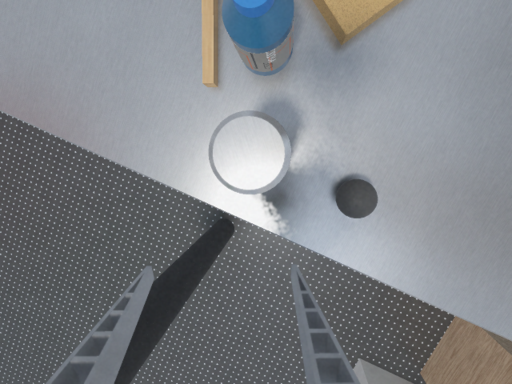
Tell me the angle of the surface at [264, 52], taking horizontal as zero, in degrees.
90°
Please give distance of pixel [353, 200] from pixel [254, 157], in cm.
13.2 centimeters
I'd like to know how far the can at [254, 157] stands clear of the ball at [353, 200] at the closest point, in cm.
5.7 centimeters
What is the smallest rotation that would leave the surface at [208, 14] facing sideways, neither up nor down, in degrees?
90°
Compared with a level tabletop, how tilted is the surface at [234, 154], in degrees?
0°
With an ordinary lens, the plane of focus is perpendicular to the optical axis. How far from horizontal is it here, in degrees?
11°
